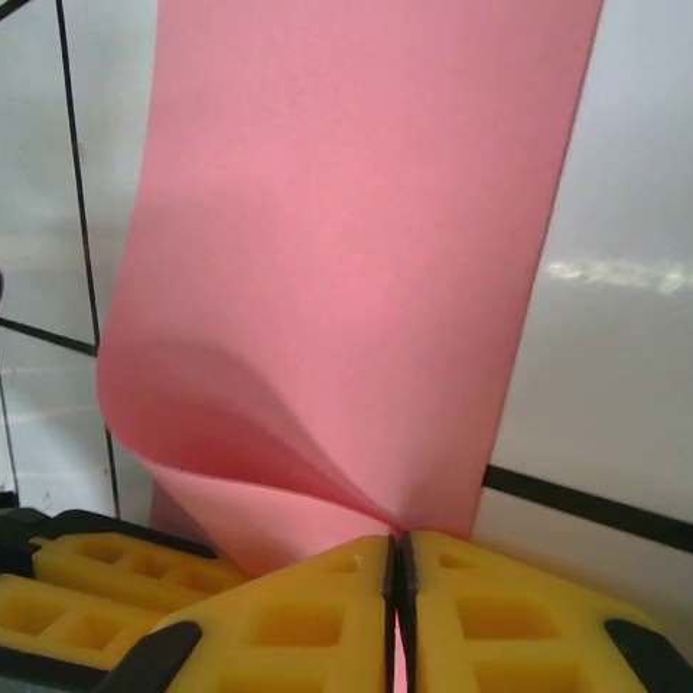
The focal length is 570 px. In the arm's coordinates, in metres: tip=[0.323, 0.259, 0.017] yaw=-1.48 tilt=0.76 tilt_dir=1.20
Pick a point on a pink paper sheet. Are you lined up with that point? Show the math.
Pink paper sheet: pixel (354, 158)
Where the gripper would land, going straight down: (422, 549)
Error right in the picture ≈ -0.011 m
Error up in the picture ≈ 0.065 m
Picture right, in the arm's axes = (cos(yaw), sin(yaw)) = (cos(-1.48), sin(-1.48)) = (0.091, -0.996)
Picture up, in the arm's axes = (-sin(yaw), cos(yaw)) = (0.996, 0.091)
Move = error right × picture right + error up × picture up = -0.011 × (0.091, -0.996) + 0.065 × (0.996, 0.091) = (0.064, 0.017) m
Target = tip + move = (0.323, 0.259) + (0.064, 0.017) = (0.387, 0.276) m
Distance to move = √(0.064² + 0.017²) = 0.066 m
Lined up (within 0.02 m)? 0.066 ≥ 0.02, so no
